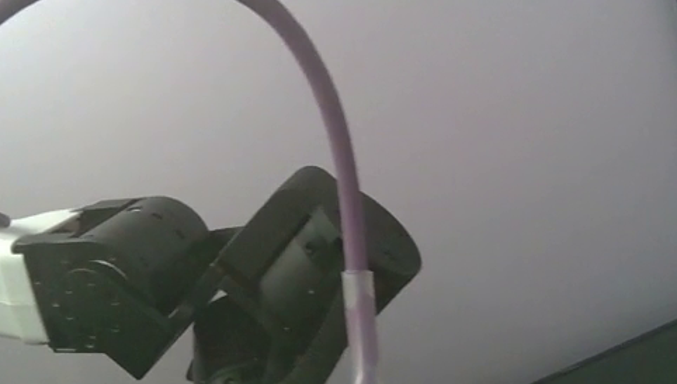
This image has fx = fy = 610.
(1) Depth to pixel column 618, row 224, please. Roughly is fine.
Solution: 77 cm
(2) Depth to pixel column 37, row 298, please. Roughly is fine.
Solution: 27 cm
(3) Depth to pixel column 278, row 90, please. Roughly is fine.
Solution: 67 cm
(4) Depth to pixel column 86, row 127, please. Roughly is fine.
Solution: 63 cm
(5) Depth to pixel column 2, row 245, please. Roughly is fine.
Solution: 27 cm
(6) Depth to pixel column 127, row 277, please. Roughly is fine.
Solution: 25 cm
